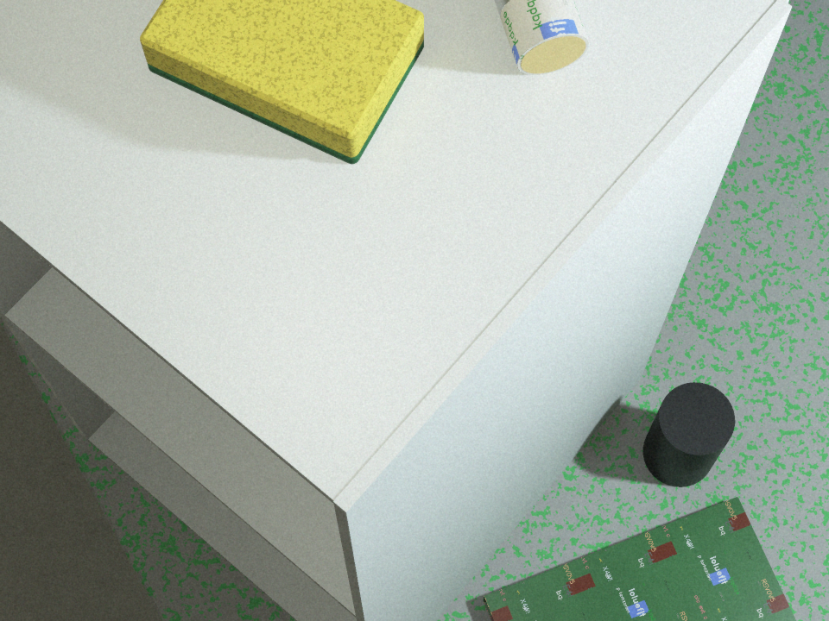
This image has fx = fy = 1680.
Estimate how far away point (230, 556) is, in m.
1.215
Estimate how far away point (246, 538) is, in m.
1.219
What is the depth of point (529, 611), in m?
1.190
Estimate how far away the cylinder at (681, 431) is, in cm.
115.8
